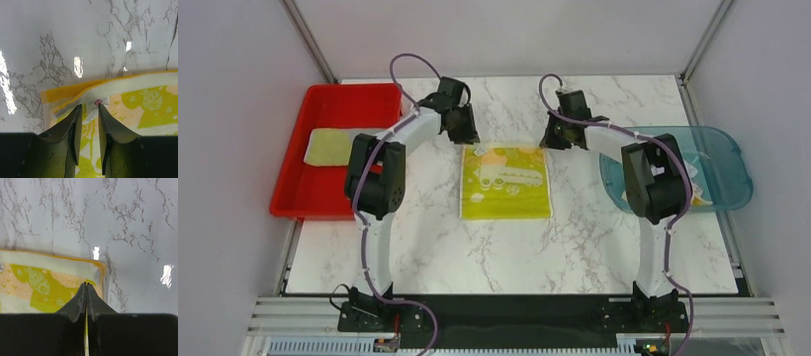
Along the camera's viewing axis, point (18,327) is 0.032 meters out.
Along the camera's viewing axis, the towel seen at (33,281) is 0.210 meters out.
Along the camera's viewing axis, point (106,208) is 0.156 meters out.
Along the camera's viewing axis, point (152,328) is 0.032 meters out.
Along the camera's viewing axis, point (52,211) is 0.181 meters out.
